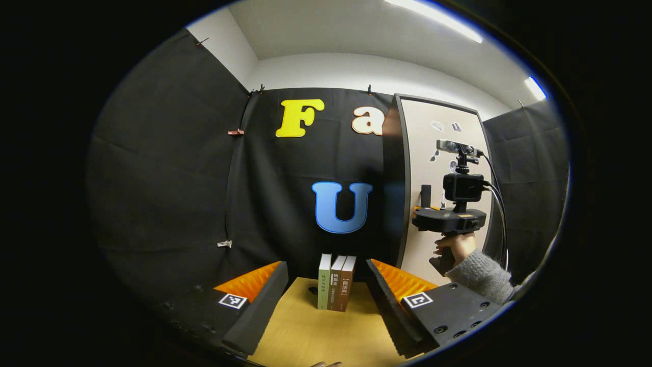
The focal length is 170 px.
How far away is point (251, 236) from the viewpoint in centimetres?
78.5

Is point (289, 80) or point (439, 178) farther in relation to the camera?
point (289, 80)

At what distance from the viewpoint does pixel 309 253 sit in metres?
0.830

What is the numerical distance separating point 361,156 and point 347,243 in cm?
57.3

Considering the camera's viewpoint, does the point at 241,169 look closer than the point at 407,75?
Yes

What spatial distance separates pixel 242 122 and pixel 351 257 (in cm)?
101.2

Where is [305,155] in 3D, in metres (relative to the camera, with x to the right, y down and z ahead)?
(-0.103, -0.191, 0.880)

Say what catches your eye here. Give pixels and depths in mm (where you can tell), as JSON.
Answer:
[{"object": "handle", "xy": [426, 195], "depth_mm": 386}, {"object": "cabinet", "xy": [441, 168], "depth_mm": 409}, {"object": "grey sleeve", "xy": [481, 277]}, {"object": "wooden table", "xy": [305, 337]}]

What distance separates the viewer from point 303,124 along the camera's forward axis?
0.899 metres

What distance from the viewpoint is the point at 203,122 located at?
0.520 m

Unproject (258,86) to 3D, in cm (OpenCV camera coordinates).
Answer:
(-50.9, -87.0, 96.3)

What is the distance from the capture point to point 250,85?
3.190 feet

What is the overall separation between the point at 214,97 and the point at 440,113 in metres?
0.974

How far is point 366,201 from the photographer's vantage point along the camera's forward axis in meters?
0.887

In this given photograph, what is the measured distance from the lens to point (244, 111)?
839mm

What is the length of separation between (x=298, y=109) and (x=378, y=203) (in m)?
0.808

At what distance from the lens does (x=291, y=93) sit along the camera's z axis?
0.919m

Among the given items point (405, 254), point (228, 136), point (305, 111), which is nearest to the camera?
point (405, 254)
